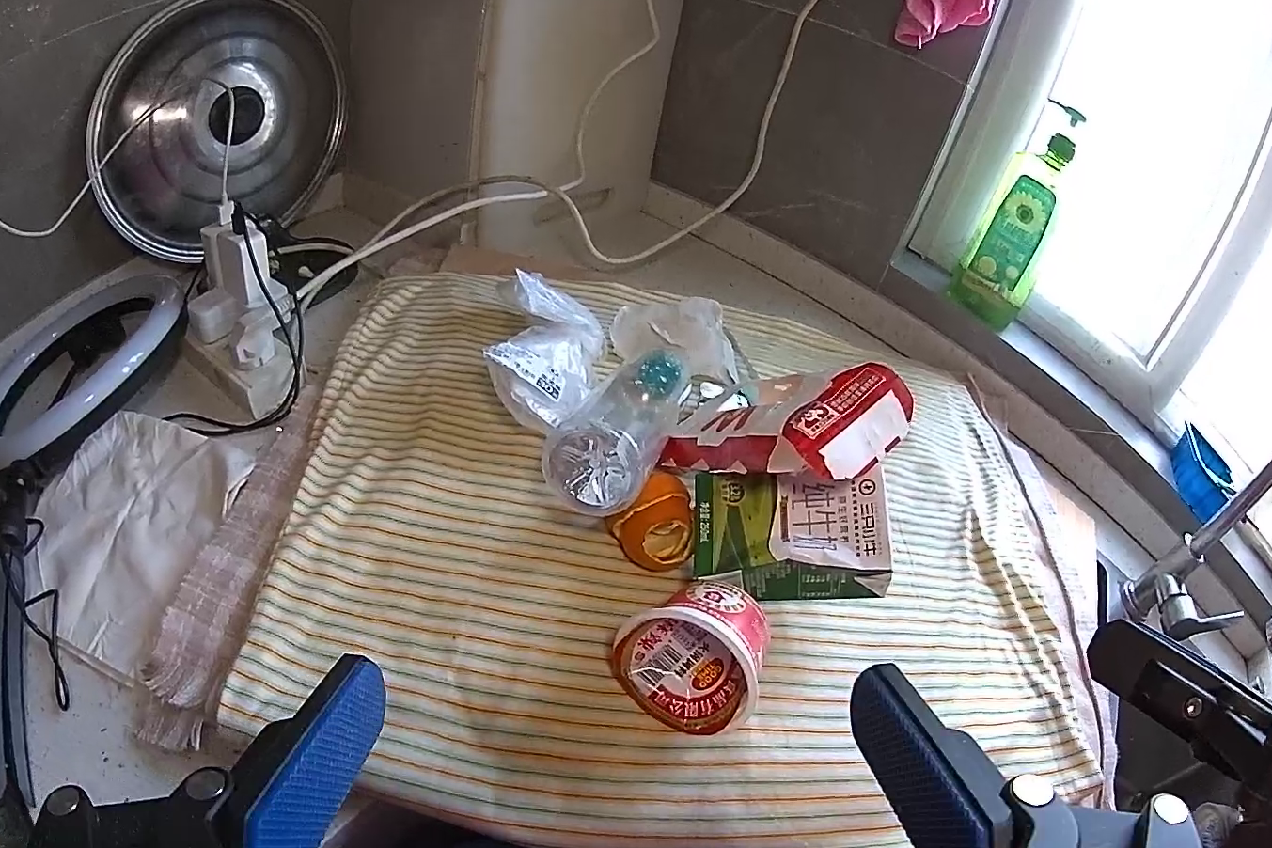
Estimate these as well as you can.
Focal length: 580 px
Compared to 38 millimetres, is the red cup at pixel (690, 657) wider? (Y/N) -> Y
The red cup at pixel (690, 657) and the striped cloth at pixel (441, 587): distance? (Unit: mm) -> Approx. 136 millimetres
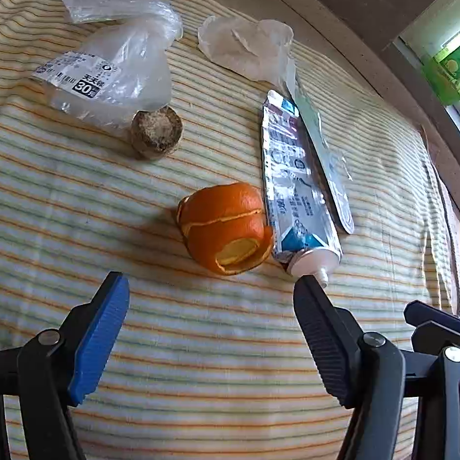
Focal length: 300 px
Compared to 30 millimetres, is the orange peel at pixel (225, 227) wider? (Y/N) -> Y
The squeezed toothpaste tube at pixel (294, 181) and the striped cloth at pixel (22, 235): distance? (Unit: mm) -> Approx. 199 millimetres
